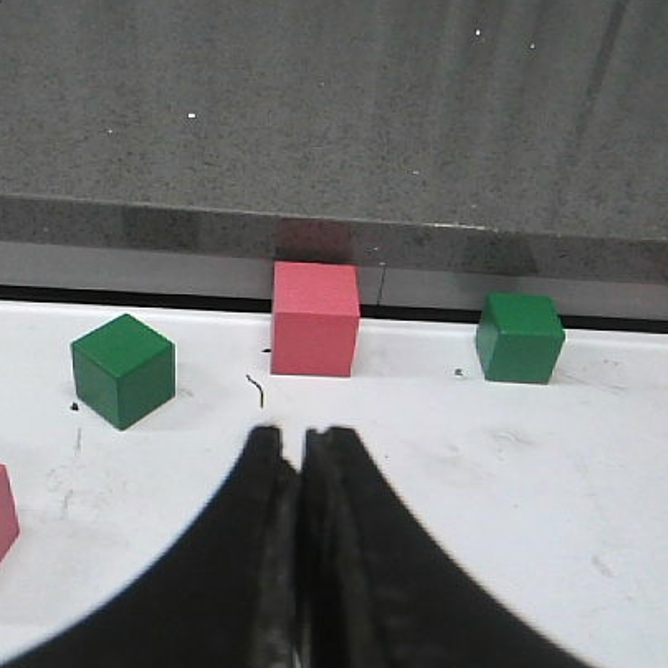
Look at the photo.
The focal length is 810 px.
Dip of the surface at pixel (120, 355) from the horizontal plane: 1°
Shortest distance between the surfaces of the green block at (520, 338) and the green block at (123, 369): 22.6 cm
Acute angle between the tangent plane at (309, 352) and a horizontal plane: 87°
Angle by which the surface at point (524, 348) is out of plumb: 2°
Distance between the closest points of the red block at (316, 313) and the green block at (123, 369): 7.0 cm
